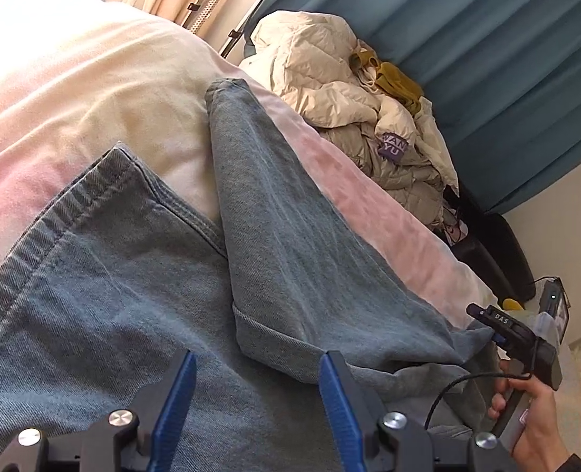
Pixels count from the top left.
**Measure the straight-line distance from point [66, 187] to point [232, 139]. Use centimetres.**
13.6 cm.

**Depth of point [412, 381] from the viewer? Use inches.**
11.7 in.

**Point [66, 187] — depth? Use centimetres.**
15.1 cm.

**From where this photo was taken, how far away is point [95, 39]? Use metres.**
0.226 m.

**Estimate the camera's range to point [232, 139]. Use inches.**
9.8 in.

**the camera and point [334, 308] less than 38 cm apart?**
Yes.

